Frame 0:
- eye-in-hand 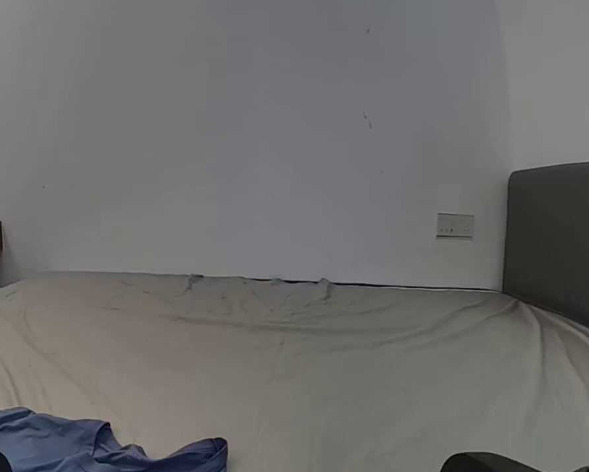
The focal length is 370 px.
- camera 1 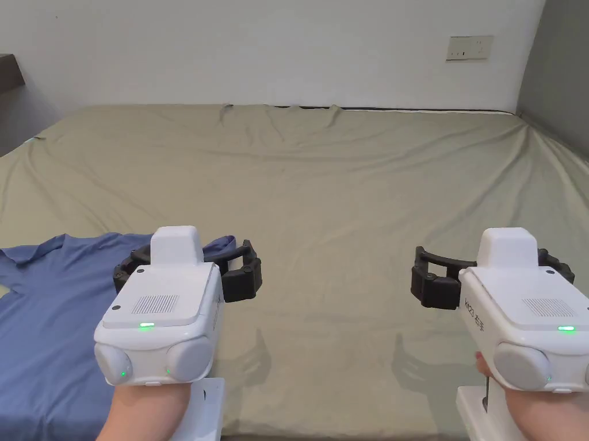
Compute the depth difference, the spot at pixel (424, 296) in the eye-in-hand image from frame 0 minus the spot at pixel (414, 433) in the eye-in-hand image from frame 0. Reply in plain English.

The depth of the spot at pixel (424, 296) in the eye-in-hand image from frame 0 exceeds that of the spot at pixel (414, 433) in the eye-in-hand image from frame 0 by 2.7 feet.

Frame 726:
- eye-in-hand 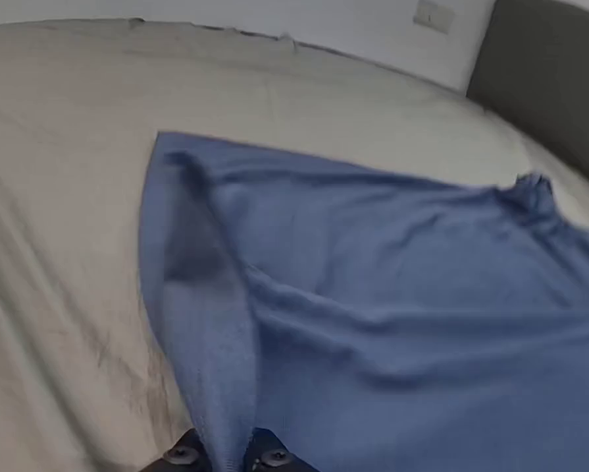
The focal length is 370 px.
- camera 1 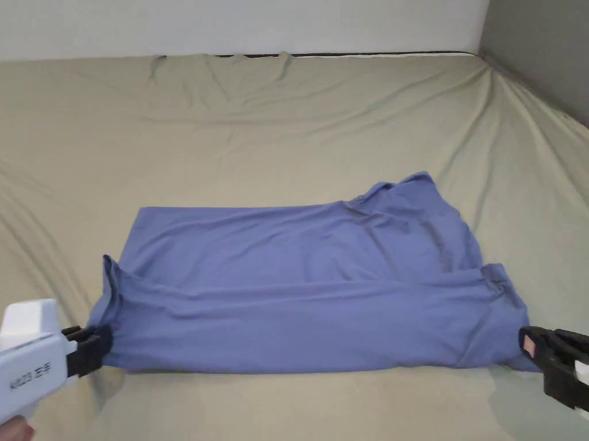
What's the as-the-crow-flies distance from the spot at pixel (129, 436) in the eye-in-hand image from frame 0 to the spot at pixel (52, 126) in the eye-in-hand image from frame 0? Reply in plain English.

The spot at pixel (129, 436) in the eye-in-hand image from frame 0 and the spot at pixel (52, 126) in the eye-in-hand image from frame 0 are 4.8 feet apart.

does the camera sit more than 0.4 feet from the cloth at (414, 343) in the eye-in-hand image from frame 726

Yes

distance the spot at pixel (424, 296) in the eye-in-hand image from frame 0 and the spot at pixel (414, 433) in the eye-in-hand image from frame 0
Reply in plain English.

Measured in 3D, the distance from the spot at pixel (424, 296) in the eye-in-hand image from frame 0 to the spot at pixel (414, 433) in the eye-in-hand image from frame 0 is 2.9 feet.

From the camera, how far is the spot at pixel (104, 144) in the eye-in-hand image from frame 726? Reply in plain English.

The depth of the spot at pixel (104, 144) in the eye-in-hand image from frame 726 is 1.1 feet.

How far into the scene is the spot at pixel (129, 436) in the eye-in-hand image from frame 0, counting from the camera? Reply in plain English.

By my estimate, the spot at pixel (129, 436) in the eye-in-hand image from frame 0 is 1.3 feet from the camera.

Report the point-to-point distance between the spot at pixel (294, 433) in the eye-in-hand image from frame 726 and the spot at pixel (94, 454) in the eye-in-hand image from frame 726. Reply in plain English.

The spot at pixel (294, 433) in the eye-in-hand image from frame 726 and the spot at pixel (94, 454) in the eye-in-hand image from frame 726 are 0.3 feet apart.

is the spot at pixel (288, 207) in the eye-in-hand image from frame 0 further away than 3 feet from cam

Yes

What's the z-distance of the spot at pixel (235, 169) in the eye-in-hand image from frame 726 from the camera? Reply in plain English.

The spot at pixel (235, 169) in the eye-in-hand image from frame 726 is at a depth of 1.1 feet.

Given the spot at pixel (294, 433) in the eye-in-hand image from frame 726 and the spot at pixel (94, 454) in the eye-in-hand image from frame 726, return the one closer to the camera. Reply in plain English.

Between the spot at pixel (294, 433) in the eye-in-hand image from frame 726 and the spot at pixel (94, 454) in the eye-in-hand image from frame 726, the one closer to the camera is the spot at pixel (94, 454) in the eye-in-hand image from frame 726.

